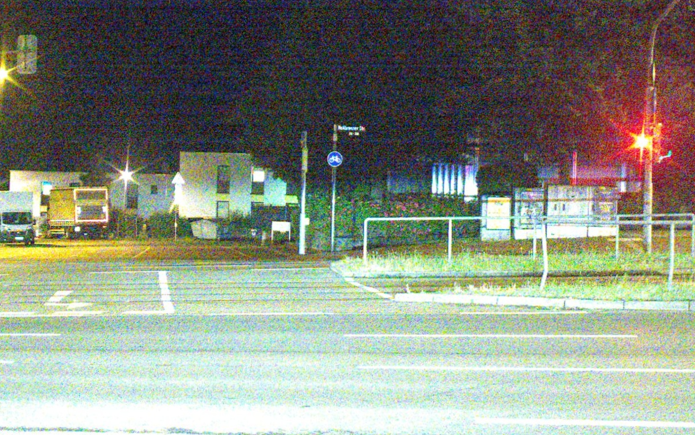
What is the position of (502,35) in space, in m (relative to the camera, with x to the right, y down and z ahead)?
(4.06, -4.74, 51.38)

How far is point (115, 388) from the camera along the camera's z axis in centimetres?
1521

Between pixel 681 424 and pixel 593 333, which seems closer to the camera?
pixel 681 424

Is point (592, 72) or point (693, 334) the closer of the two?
point (693, 334)

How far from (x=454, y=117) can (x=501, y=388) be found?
42843mm

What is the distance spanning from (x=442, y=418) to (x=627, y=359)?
4.82m

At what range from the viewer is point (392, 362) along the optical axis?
17657mm

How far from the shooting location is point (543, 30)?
51.4 metres

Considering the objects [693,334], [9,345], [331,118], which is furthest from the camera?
[331,118]

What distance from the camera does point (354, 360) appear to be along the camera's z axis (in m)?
17.9

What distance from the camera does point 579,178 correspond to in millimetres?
54621

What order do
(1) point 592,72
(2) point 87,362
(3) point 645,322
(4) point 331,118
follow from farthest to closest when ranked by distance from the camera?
1. (4) point 331,118
2. (1) point 592,72
3. (3) point 645,322
4. (2) point 87,362

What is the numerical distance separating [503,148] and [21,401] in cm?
4997

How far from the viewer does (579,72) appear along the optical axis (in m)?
51.2

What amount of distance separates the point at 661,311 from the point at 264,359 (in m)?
7.24

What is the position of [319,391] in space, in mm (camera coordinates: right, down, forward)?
(-218, 1365, 15426)

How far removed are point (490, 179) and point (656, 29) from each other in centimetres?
1274

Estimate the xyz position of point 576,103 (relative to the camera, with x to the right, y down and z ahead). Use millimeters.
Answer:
(6367, -3129, 54485)

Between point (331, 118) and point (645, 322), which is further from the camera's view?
point (331, 118)

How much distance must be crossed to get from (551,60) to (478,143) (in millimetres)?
8632

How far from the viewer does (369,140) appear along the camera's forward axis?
193 feet

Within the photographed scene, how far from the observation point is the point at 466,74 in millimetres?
58859

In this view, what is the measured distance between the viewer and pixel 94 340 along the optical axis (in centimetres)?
1982
